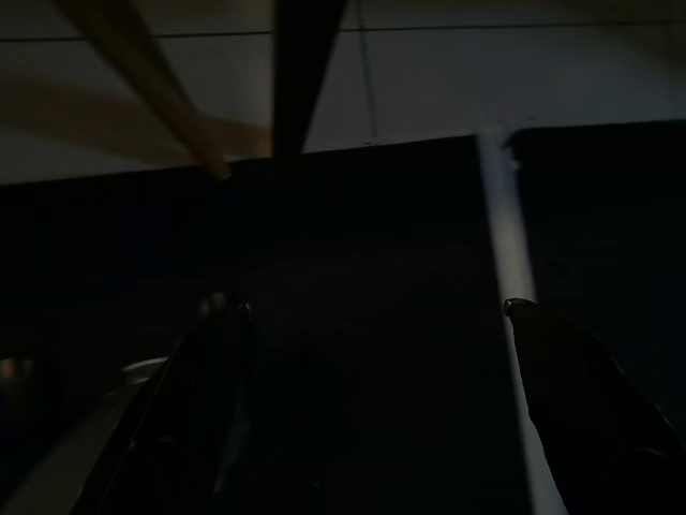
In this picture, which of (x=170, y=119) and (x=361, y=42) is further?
(x=361, y=42)

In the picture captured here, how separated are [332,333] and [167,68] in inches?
16.91

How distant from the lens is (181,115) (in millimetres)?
423

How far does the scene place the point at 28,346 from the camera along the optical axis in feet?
1.91

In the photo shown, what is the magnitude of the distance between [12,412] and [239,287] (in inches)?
13.09

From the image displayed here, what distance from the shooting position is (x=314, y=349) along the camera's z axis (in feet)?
2.16

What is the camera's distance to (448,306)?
701 mm

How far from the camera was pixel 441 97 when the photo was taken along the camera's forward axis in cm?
70.5

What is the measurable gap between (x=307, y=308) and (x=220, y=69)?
378mm

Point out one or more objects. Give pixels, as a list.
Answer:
- dark mat [354,247]

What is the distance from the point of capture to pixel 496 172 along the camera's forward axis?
2.364 ft

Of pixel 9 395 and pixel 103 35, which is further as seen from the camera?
pixel 9 395

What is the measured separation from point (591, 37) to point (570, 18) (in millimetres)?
53

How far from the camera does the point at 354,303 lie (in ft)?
2.20

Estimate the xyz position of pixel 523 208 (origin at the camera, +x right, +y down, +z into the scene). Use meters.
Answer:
(0.308, -0.077, 0.730)

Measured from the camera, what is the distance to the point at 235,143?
0.63 metres

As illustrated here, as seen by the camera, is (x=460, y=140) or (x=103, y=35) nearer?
(x=103, y=35)

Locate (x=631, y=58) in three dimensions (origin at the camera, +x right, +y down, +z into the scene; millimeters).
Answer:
(564, -381, 831)
